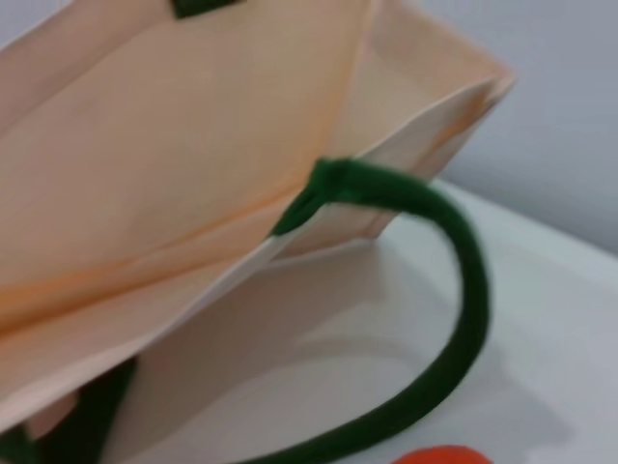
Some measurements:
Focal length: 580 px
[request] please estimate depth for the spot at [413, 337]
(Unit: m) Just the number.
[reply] 0.357
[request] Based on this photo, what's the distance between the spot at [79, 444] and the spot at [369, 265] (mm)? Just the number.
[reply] 215
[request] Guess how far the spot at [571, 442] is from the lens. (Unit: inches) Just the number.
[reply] 11.6
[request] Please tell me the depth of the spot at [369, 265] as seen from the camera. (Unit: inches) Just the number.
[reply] 16.6
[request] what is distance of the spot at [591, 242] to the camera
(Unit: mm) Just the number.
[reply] 463
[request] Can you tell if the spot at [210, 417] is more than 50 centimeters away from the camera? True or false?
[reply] False.
